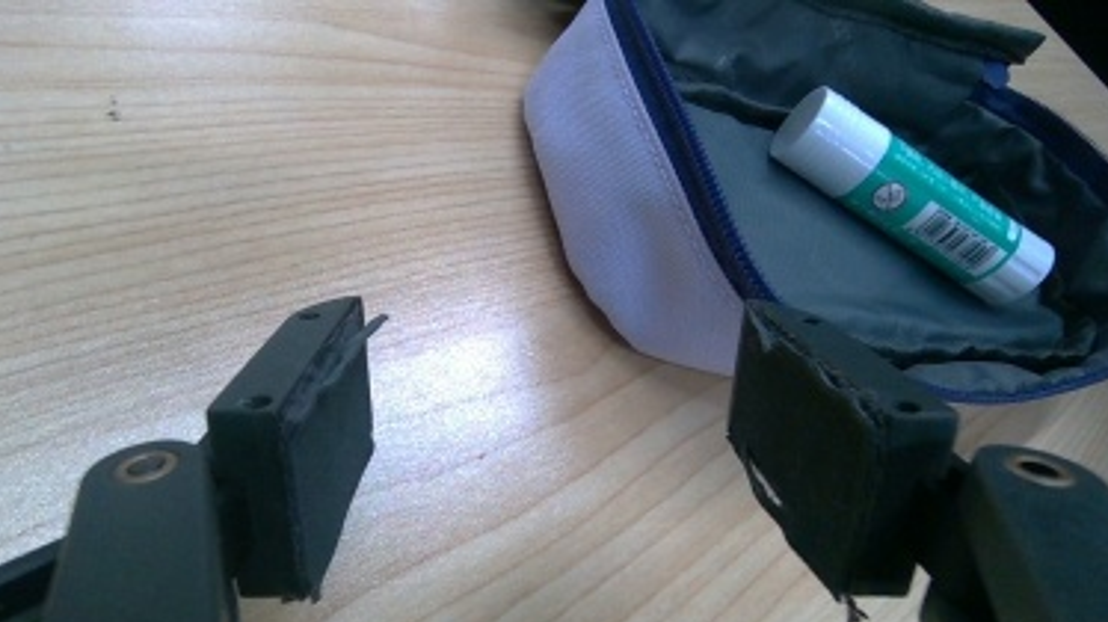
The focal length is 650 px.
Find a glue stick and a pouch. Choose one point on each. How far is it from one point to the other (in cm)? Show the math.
Glue stick: at (833, 143), depth: about 20.0 cm
Pouch: at (688, 235), depth: about 12.8 cm
Offset across the image: about 7.8 cm
Depth offset = 20.0 - 12.8 = 7.2 cm
Distance = sqrt(offset across the image^2 + depth offset^2) = sqrt(7.8^2 + 7.2^2) = 10.6 cm
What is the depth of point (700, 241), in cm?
12.7
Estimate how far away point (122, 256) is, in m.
0.119
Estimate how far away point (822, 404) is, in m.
0.079
